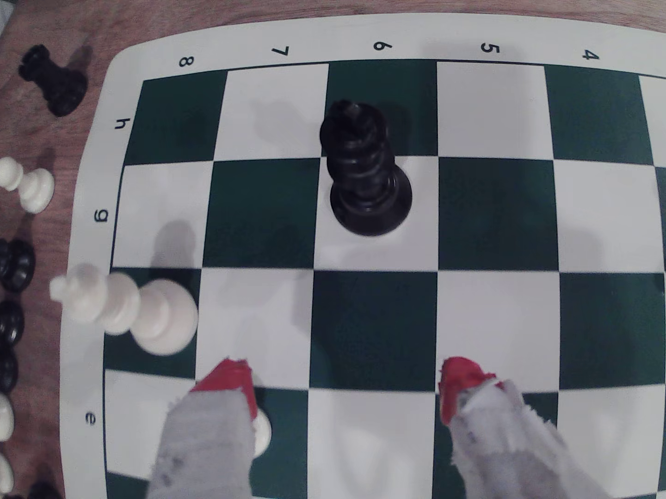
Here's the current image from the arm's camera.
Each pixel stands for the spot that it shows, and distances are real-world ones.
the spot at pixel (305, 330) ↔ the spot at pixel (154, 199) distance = 2.8 inches.
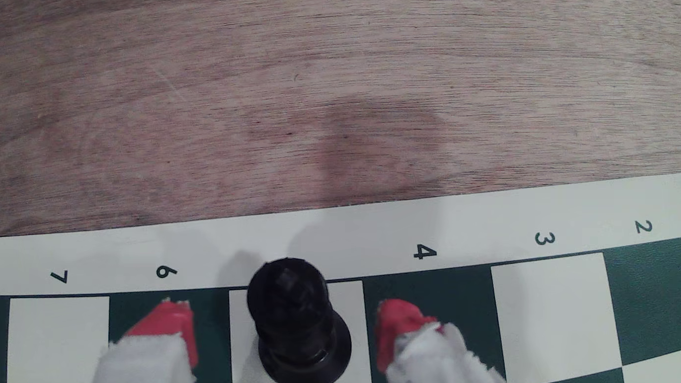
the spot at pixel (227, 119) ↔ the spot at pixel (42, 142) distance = 2.8 inches.
